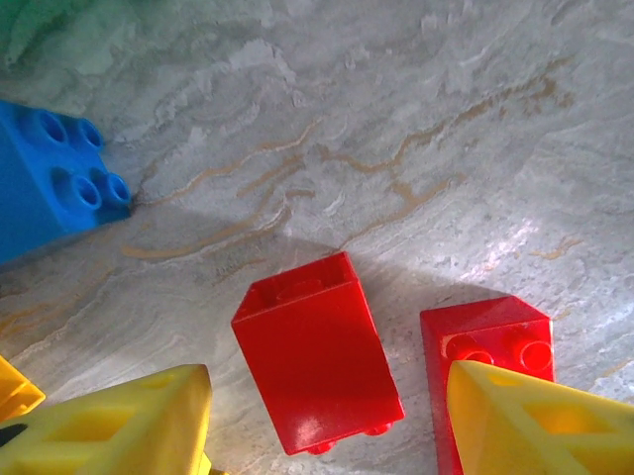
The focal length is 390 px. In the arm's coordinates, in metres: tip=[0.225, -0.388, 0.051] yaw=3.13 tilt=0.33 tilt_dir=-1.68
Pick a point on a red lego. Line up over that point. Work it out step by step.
Red lego: pixel (317, 366)
Where the gripper would land: (327, 382)
Offset right in the image ≈ -0.002 m
Offset up in the image ≈ 0.004 m
Image right, in the arm's axes = (cos(yaw), sin(yaw)) = (cos(3.13), sin(3.13)) = (-1.000, 0.012)
Image up, in the arm's axes = (-sin(yaw), cos(yaw)) = (-0.012, -1.000)
Move = offset right · image right + offset up · image up = -0.002 · (-1.000, 0.012) + 0.004 · (-0.012, -1.000) = (0.002, -0.004) m
New position = tip + move = (0.225, -0.388) + (0.002, -0.004) = (0.227, -0.392) m
Distance to move = √(0.002² + (-0.004)²) = 0.004 m
Already lined up (within 0.02 m)? 0.004 < 0.02, so yes
